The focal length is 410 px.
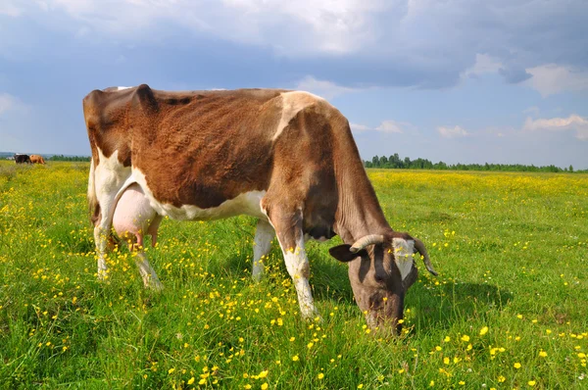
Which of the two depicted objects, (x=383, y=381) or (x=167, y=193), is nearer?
(x=383, y=381)

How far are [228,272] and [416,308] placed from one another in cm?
248

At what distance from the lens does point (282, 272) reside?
5.72 metres

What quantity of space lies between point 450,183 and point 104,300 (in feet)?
82.9

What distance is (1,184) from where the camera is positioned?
56.4 ft

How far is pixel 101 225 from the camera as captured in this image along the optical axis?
591 cm

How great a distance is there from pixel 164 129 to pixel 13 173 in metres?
21.6

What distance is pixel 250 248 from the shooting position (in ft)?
21.5

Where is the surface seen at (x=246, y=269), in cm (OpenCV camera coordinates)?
(-67, 106, 584)

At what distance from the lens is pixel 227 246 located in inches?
274

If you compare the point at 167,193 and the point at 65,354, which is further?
the point at 167,193

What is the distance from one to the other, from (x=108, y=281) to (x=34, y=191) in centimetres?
1328

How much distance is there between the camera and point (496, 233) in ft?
35.6

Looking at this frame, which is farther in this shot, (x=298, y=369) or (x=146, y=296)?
(x=146, y=296)

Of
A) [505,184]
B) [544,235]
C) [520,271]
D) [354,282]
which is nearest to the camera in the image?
[354,282]

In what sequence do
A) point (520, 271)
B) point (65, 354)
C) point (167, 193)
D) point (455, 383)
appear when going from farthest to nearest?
point (520, 271) > point (167, 193) > point (65, 354) > point (455, 383)

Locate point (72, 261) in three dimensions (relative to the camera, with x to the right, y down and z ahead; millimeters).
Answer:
(-3068, 914, 5719)

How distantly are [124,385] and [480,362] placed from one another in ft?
9.66

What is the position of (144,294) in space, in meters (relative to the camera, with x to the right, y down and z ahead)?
(-1.66, 1.11, 4.60)

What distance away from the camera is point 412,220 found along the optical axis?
12.4m

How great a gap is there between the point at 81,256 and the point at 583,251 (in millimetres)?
9872

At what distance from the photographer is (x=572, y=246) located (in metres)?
9.30

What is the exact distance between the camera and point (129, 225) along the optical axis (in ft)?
18.4
